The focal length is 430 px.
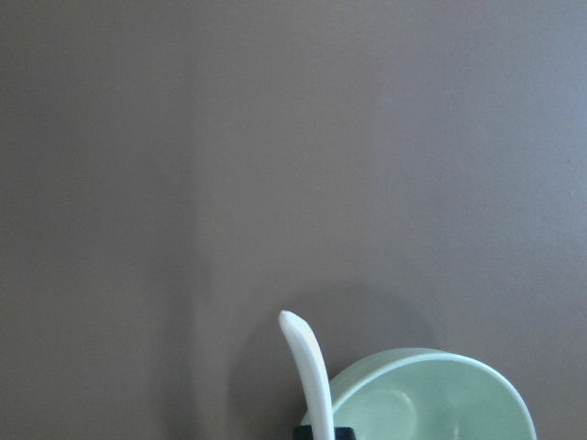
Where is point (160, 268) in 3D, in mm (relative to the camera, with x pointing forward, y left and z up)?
(225, 70, -24)

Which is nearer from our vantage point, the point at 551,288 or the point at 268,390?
the point at 268,390

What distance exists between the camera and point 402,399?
0.248 m

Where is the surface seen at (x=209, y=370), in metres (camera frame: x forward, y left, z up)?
(0.233, 0.046, -0.081)

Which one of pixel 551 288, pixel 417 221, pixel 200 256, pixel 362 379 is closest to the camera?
pixel 362 379

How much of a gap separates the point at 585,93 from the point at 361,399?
24.9 centimetres

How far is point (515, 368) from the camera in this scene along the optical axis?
0.282 meters

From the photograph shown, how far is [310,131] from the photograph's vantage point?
24.0 centimetres

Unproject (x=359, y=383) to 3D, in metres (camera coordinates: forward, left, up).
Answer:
(0.200, -0.031, -0.076)

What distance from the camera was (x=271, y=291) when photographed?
0.240m

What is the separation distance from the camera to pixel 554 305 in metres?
0.287

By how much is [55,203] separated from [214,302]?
9.4 centimetres

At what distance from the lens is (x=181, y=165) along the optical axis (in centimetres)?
22.5

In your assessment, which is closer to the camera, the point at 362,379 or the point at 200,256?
the point at 362,379

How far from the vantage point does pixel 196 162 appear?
0.227 m

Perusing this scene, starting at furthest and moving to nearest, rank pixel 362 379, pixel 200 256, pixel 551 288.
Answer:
pixel 551 288 → pixel 200 256 → pixel 362 379

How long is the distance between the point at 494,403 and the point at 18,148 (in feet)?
0.916

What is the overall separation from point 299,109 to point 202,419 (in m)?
0.179

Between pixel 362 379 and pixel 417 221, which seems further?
pixel 417 221

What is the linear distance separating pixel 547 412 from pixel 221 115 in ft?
0.950

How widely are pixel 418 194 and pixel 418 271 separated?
0.155 ft

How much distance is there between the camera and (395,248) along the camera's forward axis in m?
0.257

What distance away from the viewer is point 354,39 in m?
0.244
